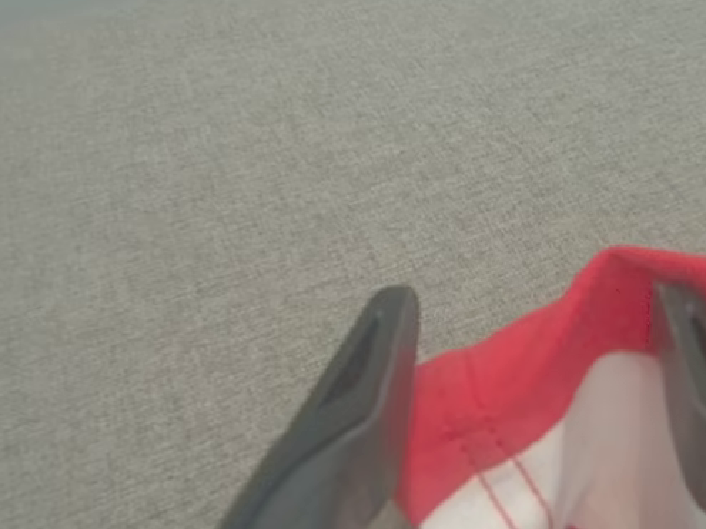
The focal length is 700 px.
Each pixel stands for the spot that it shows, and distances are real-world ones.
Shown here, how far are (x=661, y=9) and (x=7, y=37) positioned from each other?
0.247 metres

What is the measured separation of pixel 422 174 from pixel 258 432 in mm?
87

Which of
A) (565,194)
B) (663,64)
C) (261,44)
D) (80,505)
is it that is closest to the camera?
(80,505)

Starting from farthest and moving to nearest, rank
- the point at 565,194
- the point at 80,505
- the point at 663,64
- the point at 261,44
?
1. the point at 261,44
2. the point at 663,64
3. the point at 565,194
4. the point at 80,505

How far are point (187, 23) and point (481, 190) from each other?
0.480 ft

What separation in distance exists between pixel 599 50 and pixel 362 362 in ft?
0.630

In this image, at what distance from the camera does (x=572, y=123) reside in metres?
0.214

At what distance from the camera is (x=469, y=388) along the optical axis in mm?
107

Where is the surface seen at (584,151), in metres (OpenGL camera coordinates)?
(0.069, 0.035, -0.205)

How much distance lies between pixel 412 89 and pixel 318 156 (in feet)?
0.139

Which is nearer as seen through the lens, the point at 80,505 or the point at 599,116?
the point at 80,505

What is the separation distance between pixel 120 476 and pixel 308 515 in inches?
4.04

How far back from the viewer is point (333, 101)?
238mm

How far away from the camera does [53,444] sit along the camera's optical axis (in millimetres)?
173

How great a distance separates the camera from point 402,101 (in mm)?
233

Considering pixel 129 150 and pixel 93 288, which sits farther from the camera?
pixel 129 150

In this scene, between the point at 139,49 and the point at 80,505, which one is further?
the point at 139,49

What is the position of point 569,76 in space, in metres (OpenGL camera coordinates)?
(0.073, 0.065, -0.230)

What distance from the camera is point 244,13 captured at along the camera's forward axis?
28.6 centimetres

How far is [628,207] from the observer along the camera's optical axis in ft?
0.616

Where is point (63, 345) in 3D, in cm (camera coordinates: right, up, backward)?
(-6.6, -1.9, -18.9)

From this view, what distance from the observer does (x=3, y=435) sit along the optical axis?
0.579ft

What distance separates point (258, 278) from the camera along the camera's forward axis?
19.3 centimetres
